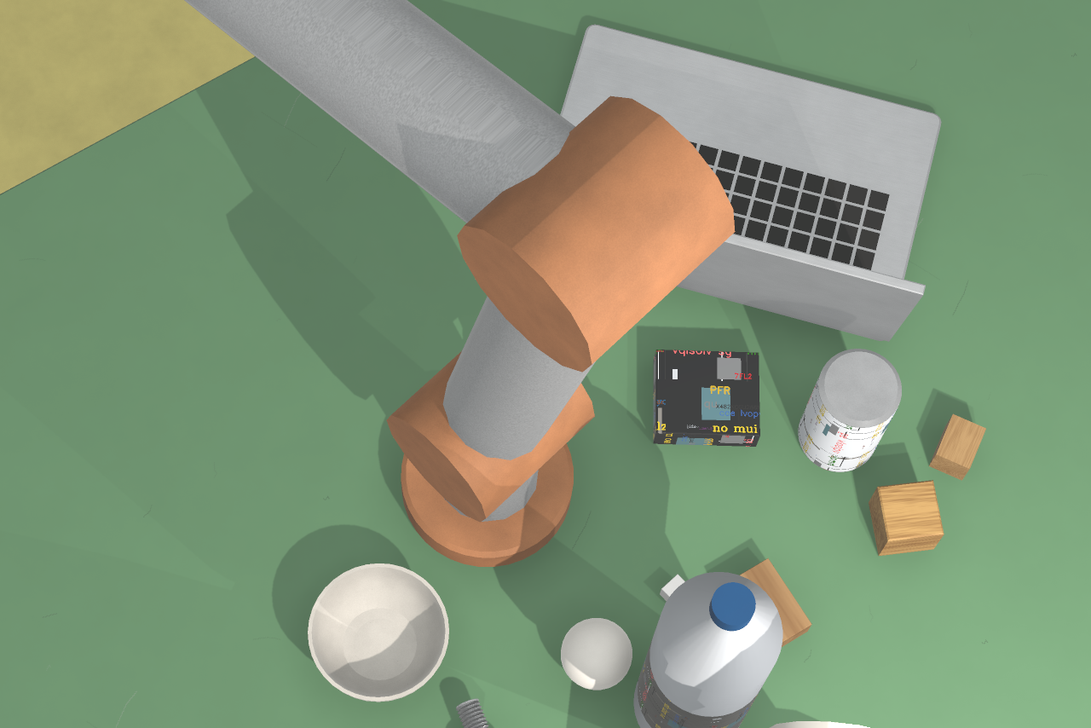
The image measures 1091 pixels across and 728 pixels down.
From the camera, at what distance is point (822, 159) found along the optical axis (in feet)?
6.744

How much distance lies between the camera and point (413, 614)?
1.902 m

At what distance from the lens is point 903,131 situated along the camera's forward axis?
206.8 centimetres

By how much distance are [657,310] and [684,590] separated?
1.292 ft

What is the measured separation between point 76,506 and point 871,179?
2.385 feet

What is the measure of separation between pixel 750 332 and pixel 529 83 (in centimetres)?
29.7

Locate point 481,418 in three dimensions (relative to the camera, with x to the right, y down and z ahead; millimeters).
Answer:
(-45, 38, 1648)

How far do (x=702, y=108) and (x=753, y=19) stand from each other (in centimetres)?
10.8

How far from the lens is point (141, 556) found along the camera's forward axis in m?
1.920

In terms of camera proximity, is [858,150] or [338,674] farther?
[858,150]

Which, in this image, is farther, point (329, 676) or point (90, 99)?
point (90, 99)

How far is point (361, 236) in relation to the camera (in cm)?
202.6

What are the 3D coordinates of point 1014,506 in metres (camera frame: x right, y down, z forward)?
(0.388, 0.118, 1.965)

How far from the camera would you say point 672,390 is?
195.8 cm

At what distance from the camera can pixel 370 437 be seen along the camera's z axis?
1963mm

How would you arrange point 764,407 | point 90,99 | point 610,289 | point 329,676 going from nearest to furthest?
1. point 610,289
2. point 329,676
3. point 764,407
4. point 90,99

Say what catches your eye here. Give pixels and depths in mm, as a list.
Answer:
- can [849,410]: 1859 mm
- bowl [378,632]: 1902 mm

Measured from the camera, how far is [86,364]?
6.480ft
